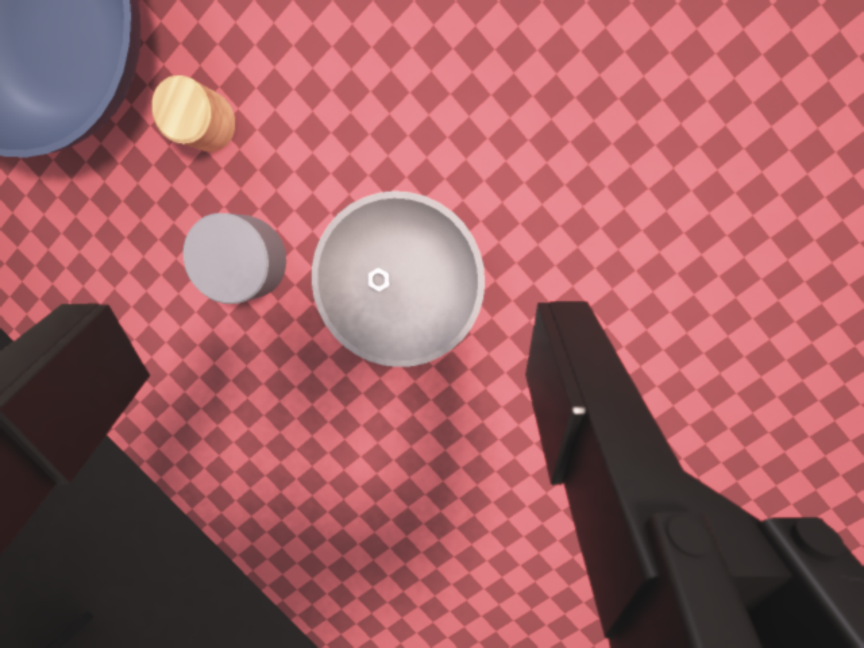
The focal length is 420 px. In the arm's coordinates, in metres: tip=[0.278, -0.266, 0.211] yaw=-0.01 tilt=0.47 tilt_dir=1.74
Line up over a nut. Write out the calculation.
Nut: pixel (373, 282)
Spot straight below the gripper: (408, 286)
Offset right in the image ~ -0.016 m
Offset up in the image ~ 0.002 m
Image right, in the arm's axes = (cos(yaw), sin(yaw)) = (cos(-0.01), sin(-0.01)) = (1.000, -0.010)
Image up, in the arm's axes = (-sin(yaw), cos(yaw)) = (0.010, 1.000)
Move = offset right * image right + offset up * image up = -0.016 * (1.000, -0.010) + 0.002 * (0.010, 1.000) = (-0.016, 0.002) m
Goal = tip + move = (0.278, -0.266) + (-0.016, 0.002) = (0.262, -0.264) m
Length of the move = sqrt((-0.016)**2 + 0.002**2) = 0.016 m
Lined up before the move (within 0.02 m)? 0.016 < 0.02, so yes
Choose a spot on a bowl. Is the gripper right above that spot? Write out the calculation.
Bowl: pixel (419, 278)
Spot straight below the gripper: (408, 286)
Offset right in the image ~ 0.006 m
Offset up in the image ~ 0.003 m
Image right, in the arm's axes = (cos(yaw), sin(yaw)) = (cos(-0.01), sin(-0.01)) = (1.000, -0.010)
Image up, in the arm's axes = (-sin(yaw), cos(yaw)) = (0.010, 1.000)
Move = offset right * image right + offset up * image up = 0.006 * (1.000, -0.010) + 0.003 * (0.010, 1.000) = (0.006, 0.003) m
Goal = tip + move = (0.278, -0.266) + (0.006, 0.003) = (0.284, -0.263) m
Length of the move = sqrt(0.006**2 + 0.003**2) = 0.007 m
Lined up (within 0.02 m)? 0.007 < 0.02, so yes
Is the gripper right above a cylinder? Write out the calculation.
Cylinder: pixel (234, 257)
Spot straight below the gripper: (408, 286)
Offset right in the image ~ -0.080 m
Offset up in the image ~ 0.015 m
Image right, in the arm's axes = (cos(yaw), sin(yaw)) = (cos(-0.01), sin(-0.01)) = (1.000, -0.010)
Image up, in the arm's axes = (-sin(yaw), cos(yaw)) = (0.010, 1.000)
Move = offset right * image right + offset up * image up = -0.080 * (1.000, -0.010) + 0.015 * (0.010, 1.000) = (-0.080, 0.016) m
Goal = tip + move = (0.278, -0.266) + (-0.080, 0.016) = (0.198, -0.250) m
Length of the move = sqrt((-0.080)**2 + 0.016**2) = 0.082 m
Lined up (within 0.02 m)? 0.082 >= 0.02, so no
